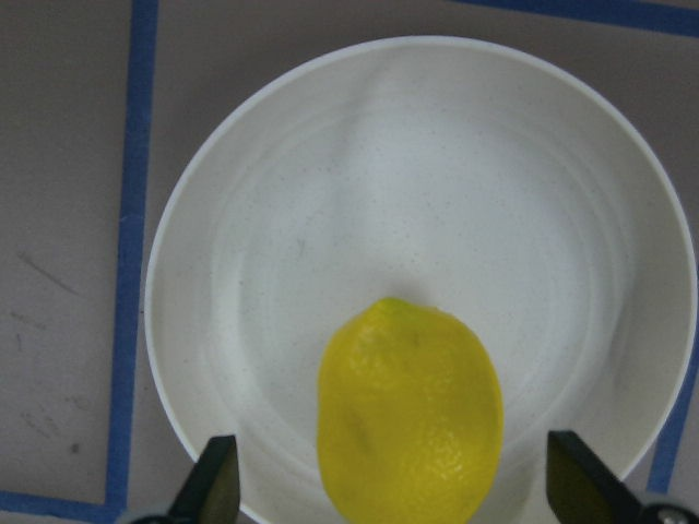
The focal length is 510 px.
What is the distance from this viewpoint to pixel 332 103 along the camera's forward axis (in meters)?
0.182

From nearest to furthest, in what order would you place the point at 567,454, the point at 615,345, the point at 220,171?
the point at 567,454 < the point at 220,171 < the point at 615,345

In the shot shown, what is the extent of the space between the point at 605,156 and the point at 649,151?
0.014m

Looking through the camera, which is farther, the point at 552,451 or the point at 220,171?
the point at 220,171

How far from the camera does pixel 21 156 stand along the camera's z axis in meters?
0.200

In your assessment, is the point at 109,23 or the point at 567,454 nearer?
the point at 567,454

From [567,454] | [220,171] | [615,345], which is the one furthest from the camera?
[615,345]

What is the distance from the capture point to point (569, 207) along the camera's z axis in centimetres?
19.6

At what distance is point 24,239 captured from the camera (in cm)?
20.6

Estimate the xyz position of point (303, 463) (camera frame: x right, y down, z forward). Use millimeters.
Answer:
(-20, 85, 214)

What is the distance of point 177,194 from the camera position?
0.570 ft

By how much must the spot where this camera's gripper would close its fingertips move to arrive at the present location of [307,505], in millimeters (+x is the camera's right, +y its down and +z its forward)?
(-30, 42, 48)

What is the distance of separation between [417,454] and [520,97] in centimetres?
12.5

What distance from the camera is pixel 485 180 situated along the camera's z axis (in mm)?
197

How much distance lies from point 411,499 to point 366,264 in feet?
0.288

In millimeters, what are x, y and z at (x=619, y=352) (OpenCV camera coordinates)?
(107, 36, 203)

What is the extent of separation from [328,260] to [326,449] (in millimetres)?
73

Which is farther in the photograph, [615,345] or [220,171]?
[615,345]

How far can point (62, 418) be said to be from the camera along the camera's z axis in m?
0.219

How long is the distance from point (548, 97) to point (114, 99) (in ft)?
0.530

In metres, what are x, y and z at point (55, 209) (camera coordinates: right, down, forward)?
(-0.119, -0.021, 0.203)

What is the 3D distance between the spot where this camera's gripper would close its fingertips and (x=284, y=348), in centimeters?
6.6

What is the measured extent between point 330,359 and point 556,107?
0.118m

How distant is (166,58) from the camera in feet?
0.633

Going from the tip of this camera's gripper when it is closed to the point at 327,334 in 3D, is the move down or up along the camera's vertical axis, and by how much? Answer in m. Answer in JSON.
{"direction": "up", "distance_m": 0.028}

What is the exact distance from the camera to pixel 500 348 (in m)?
0.209

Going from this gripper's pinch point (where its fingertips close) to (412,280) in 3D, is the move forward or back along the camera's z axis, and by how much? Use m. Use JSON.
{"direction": "forward", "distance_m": 0.044}
